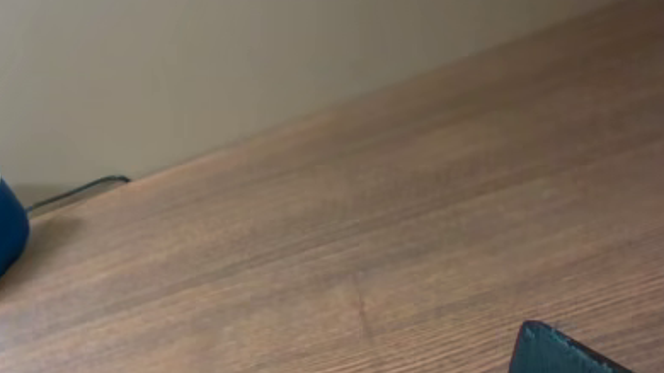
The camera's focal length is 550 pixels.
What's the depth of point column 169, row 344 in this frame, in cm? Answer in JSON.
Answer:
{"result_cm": 37.9}
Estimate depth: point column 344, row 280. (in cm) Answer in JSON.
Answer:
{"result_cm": 39.1}
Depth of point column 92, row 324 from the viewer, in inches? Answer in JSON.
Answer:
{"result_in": 16.4}
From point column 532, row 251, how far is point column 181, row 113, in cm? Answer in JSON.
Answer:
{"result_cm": 38.9}
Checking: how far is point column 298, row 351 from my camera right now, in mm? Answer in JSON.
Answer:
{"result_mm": 347}
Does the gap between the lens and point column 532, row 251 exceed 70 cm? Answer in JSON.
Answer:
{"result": false}
